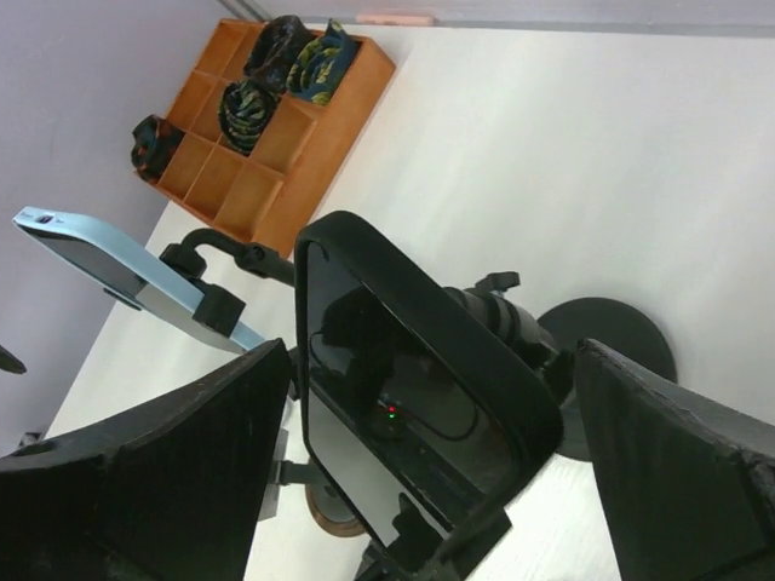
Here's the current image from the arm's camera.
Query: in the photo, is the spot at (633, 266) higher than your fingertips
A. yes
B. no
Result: A
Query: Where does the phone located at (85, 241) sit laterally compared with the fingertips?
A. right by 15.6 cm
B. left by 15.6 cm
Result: B
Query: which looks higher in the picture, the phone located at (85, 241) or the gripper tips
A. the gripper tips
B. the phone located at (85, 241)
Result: B
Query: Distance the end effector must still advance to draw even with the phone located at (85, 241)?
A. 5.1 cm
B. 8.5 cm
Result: B
